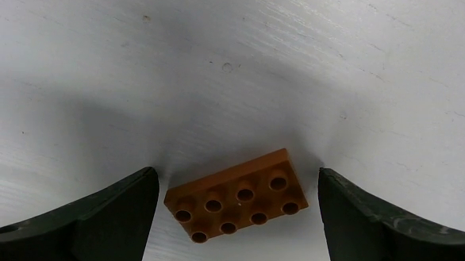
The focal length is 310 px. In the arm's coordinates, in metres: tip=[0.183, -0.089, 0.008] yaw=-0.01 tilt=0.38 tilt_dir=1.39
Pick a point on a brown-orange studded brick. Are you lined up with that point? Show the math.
Brown-orange studded brick: at (252, 192)
Going straight down, the gripper lands at: (236, 174)
Offset right in the image ≈ 0.006 m
Offset up in the image ≈ -0.002 m
Image right, in the arm's axes = (cos(yaw), sin(yaw)) = (cos(-0.01), sin(-0.01)) = (1.000, -0.010)
Image up, in the arm's axes = (-sin(yaw), cos(yaw)) = (0.010, 1.000)
Move = offset right * image right + offset up * image up = 0.006 * (1.000, -0.010) + (-0.002) * (0.010, 1.000) = (0.006, -0.002) m
Target = tip + move = (0.183, -0.089) + (0.006, -0.002) = (0.189, -0.091) m
Length of the move = sqrt(0.006^2 + (-0.002)^2) = 0.006 m
Lined up (within 0.02 m)? 0.006 < 0.02, so yes
